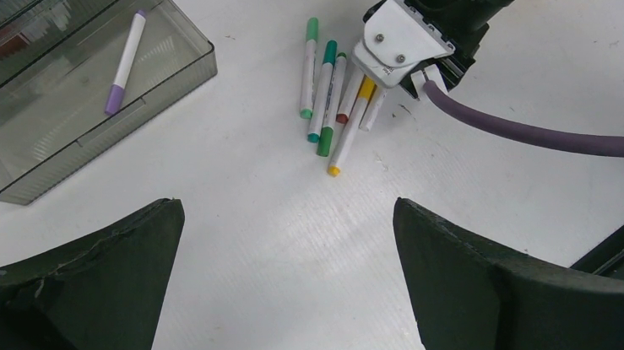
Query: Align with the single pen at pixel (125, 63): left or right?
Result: Left
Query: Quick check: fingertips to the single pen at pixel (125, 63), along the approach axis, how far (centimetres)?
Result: About 24.6 cm
